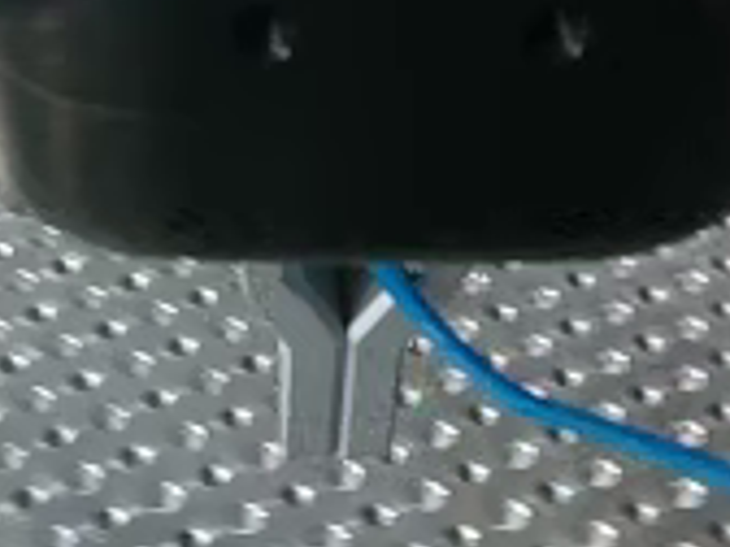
### The spot at pixel <110, 271> is how far from the camera? In inches, please.
14.3

### If I'm looking through this camera, how far away is the spot at pixel <527, 271>? In inches, please.
15.1

### Let me know the depth of the spot at pixel <575, 449>. In inches, please.
13.2

### How far off is the spot at pixel <54, 475> from whoever took this picture? In inches, please.
12.1

### I want to know how far the spot at pixel <41, 440> is from the camera. In inches, please.
12.5

### Estimate the distance that separates the spot at pixel <575, 449> and the spot at pixel <245, 388>. In inches, please.
3.3

### For this image, determine the depth of the spot at pixel <267, 397>. In inches, please.
13.2

